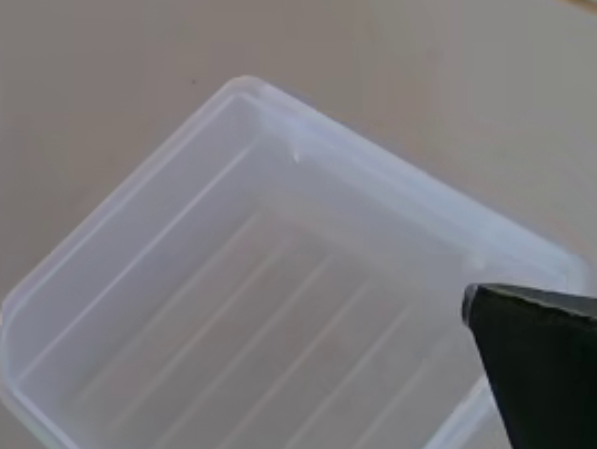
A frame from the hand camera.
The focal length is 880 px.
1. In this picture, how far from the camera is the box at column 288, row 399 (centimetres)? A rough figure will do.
~23cm
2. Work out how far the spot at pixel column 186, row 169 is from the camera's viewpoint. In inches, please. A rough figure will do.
~9in
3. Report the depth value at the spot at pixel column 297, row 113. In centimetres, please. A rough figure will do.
~23cm
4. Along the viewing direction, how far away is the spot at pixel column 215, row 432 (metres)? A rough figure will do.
~0.23m
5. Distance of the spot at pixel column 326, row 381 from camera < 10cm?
nope
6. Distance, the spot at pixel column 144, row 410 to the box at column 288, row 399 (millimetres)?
~39mm
